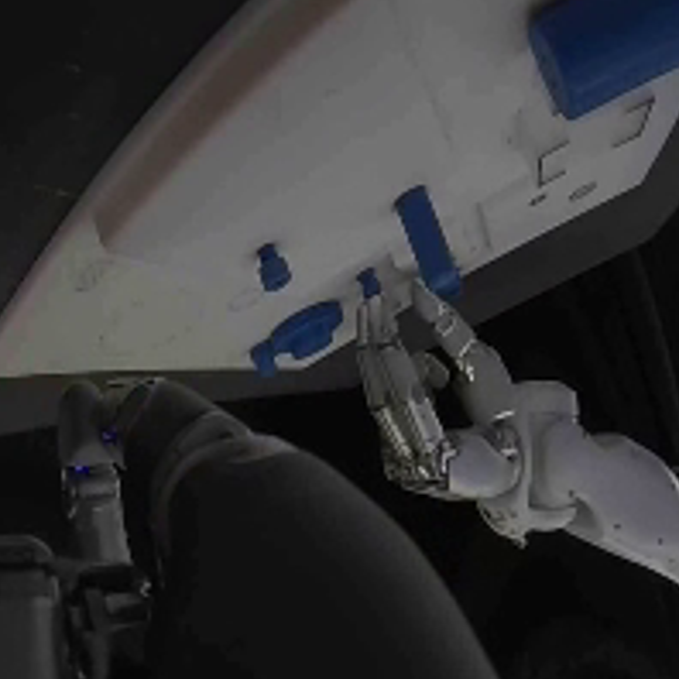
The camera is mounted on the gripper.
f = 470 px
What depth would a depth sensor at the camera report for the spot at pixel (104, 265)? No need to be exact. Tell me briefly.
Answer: About 172 mm.
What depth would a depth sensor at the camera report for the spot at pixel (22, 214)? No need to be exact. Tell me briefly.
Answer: About 133 mm.
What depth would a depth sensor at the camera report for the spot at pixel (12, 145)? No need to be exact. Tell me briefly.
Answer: About 110 mm.
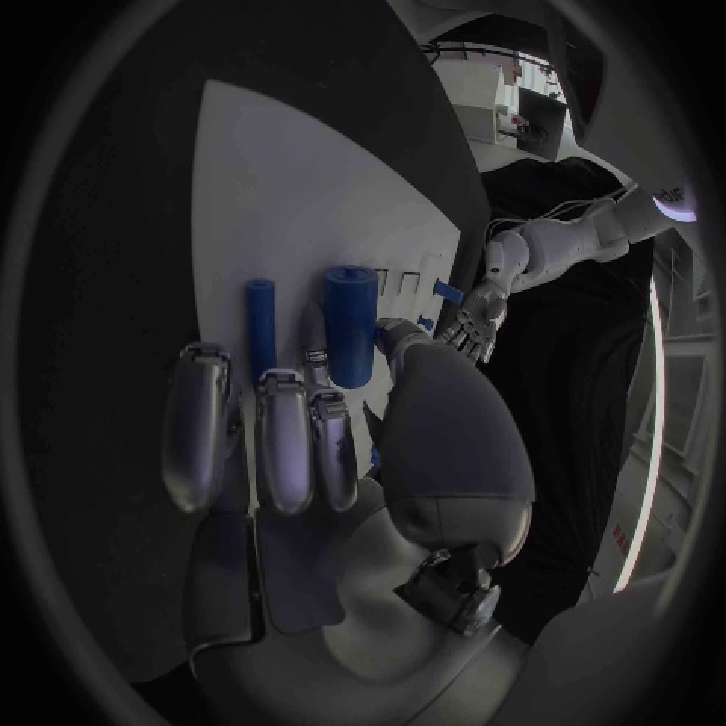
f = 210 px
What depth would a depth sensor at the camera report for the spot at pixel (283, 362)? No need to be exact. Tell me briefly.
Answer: About 129 mm.
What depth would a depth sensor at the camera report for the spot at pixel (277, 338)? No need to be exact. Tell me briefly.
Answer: About 118 mm.
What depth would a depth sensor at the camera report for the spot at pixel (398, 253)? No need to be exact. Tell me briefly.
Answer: About 186 mm.
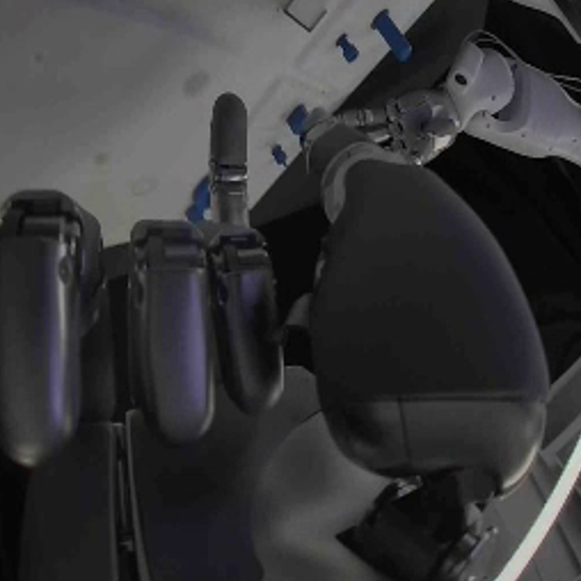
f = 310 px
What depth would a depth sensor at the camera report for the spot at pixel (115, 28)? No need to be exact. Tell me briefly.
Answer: About 103 mm.
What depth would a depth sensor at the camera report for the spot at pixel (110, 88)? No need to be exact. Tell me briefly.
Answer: About 127 mm.
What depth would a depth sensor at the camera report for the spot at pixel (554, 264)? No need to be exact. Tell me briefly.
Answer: About 959 mm.
